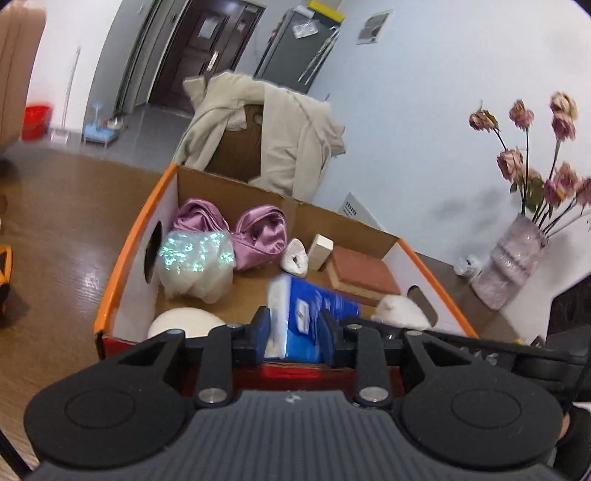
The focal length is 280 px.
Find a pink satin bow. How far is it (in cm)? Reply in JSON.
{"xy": [259, 236], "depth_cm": 27.1}
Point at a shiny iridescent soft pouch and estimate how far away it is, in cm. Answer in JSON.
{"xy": [195, 264], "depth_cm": 19.0}
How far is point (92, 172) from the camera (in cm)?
29.7
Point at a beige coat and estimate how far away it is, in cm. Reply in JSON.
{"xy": [300, 139], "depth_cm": 87.7}
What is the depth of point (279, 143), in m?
0.867
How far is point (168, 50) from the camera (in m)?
3.022
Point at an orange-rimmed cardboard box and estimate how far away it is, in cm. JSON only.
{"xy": [134, 299], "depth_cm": 14.0}
